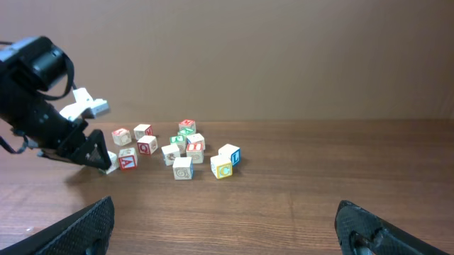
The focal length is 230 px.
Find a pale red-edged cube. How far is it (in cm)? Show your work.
Position in the image: (147, 142)
Endpoints: (147, 135), (147, 154)
Size in the image = 154 - 135 = 19 px
True size ≈ 4.0 cm
Distance from the camera = focal length * true size / size in the image = 230 * 4.0 / 19 = 48.4 cm
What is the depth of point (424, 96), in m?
0.571
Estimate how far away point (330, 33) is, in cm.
52.6
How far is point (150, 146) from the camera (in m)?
0.490
